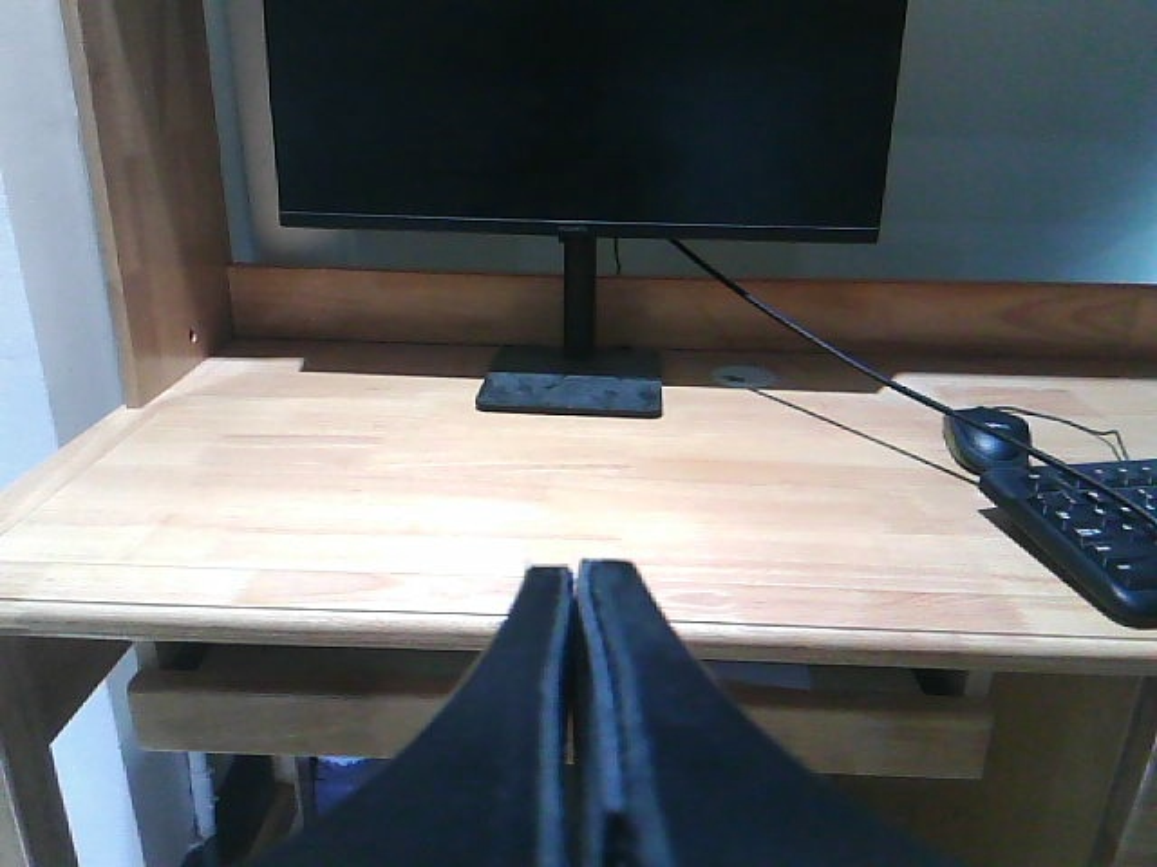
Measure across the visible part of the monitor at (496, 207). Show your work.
Actual span ≈ 56.8 cm
Opposite edges: (279, 207), (881, 207)
Span in the image = 881 − 279 = 602 px
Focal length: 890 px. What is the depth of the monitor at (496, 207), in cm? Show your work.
Distance = focal length × actual span / span in the image = 890 × 56.8 / 602 = 84.0 cm
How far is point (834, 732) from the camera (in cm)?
55.5
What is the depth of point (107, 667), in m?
0.68
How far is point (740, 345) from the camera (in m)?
1.00
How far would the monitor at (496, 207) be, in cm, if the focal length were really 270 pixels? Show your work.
Distance = focal length × actual span / span in the image = 270 × 56.8 / 602 = 25.5 cm
